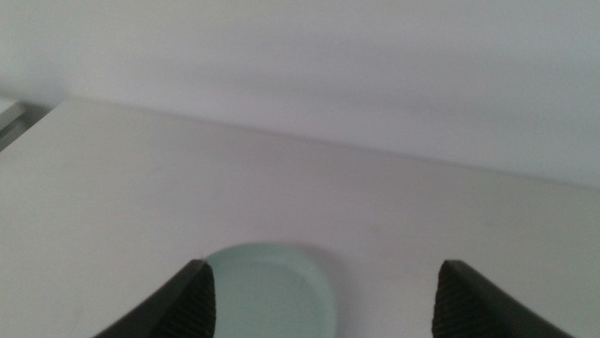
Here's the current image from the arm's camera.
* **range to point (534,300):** 46.4 centimeters.
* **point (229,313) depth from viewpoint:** 48.7 centimeters.
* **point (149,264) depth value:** 55.0 centimeters.
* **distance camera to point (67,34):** 71.6 centimeters.
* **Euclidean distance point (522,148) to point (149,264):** 48.4 centimeters.
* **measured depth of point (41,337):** 49.8 centimeters.
